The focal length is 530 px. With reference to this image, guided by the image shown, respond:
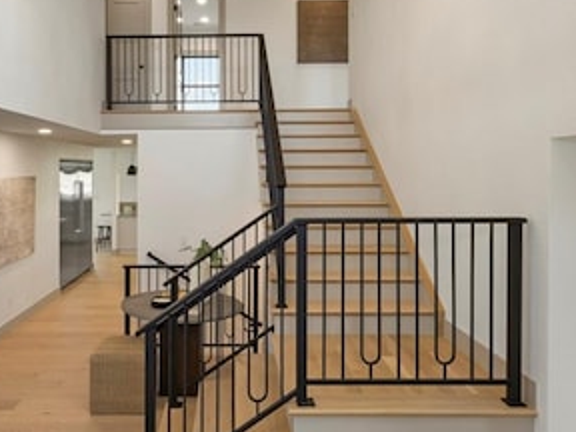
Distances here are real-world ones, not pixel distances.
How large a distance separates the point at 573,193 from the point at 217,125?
4484 mm

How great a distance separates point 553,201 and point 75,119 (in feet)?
14.2

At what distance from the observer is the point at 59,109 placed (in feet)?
15.2

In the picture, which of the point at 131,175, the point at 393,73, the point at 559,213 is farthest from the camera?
the point at 131,175

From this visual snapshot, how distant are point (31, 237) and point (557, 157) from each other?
5.97 metres

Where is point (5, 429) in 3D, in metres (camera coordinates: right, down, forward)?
(-2.11, 1.56, 3.84)

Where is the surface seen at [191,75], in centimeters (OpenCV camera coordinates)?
(-160, -228, 823)

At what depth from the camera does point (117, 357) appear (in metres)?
4.07

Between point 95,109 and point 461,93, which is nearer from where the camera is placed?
point 461,93

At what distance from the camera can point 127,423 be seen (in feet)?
13.2

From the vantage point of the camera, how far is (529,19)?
2761mm

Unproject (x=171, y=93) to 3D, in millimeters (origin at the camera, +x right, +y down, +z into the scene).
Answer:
(-1815, -1881, 7774)

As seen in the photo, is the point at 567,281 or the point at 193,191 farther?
the point at 193,191

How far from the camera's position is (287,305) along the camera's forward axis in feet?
13.2

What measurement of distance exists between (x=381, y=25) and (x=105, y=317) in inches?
189

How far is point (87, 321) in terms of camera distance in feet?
21.4

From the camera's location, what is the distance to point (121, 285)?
8659mm

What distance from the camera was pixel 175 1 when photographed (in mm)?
7988

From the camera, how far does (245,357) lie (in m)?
4.09

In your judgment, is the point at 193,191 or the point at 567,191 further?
the point at 193,191

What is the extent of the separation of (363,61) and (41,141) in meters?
4.40

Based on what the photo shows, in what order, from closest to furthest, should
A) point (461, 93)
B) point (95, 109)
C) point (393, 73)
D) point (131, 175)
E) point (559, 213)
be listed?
point (559, 213) → point (461, 93) → point (393, 73) → point (95, 109) → point (131, 175)

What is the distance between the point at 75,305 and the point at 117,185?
6.14 meters
